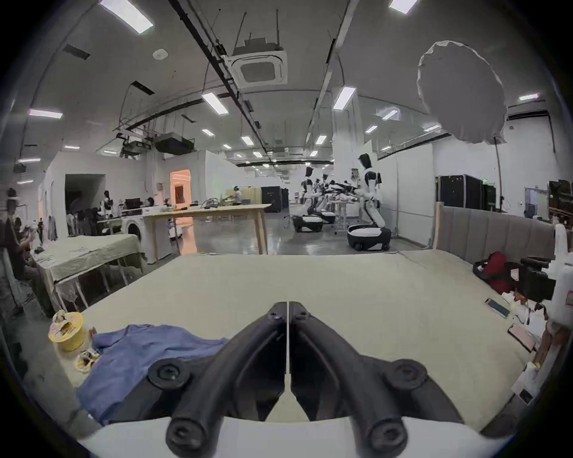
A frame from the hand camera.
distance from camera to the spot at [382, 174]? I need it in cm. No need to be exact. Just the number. 343
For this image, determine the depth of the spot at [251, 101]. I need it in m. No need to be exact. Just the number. 5.65
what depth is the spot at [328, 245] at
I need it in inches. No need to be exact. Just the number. 115
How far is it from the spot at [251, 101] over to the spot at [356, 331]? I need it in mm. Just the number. 7851
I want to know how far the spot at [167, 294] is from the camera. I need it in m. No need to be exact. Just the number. 0.59
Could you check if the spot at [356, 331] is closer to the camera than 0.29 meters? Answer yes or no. no
